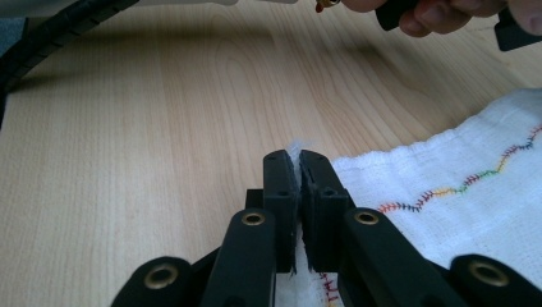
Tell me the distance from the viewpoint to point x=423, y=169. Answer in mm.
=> I'd say 158 mm.
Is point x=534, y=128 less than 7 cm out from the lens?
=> No.
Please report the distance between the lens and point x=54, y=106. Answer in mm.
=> The camera is 156 mm from point x=54, y=106.
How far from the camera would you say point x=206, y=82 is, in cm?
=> The camera is 17.8 cm from point x=206, y=82.
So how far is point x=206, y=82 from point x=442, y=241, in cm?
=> Somewhere around 15.4 cm.
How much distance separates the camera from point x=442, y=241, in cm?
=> I'd estimate 11.9 cm.
